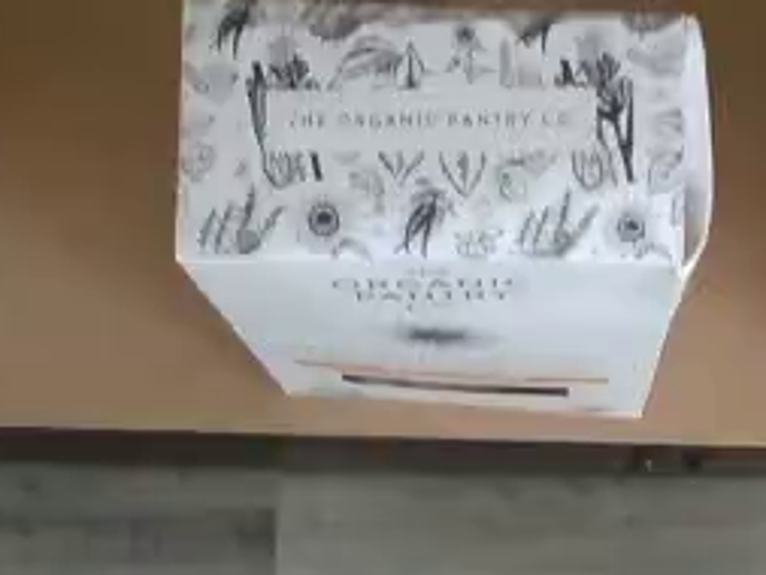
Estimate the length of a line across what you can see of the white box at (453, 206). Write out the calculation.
Actual size ≈ 12.2 cm
Edges: (180, 193), (706, 218)
Apparent size = √((706 - 180)² + (218 - 193)²) = 527 px
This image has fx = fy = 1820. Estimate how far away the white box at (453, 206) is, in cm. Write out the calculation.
Depth = focal length · actual size / apparent size = 1820 · 12.2 / 527 = 42.1 cm
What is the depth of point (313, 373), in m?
0.56
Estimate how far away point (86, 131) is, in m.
0.62
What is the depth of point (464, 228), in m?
0.42
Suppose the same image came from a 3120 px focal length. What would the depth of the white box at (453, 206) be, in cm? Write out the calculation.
Depth = focal length · actual size / apparent size = 3120 · 12.2 / 527 = 72.2 cm
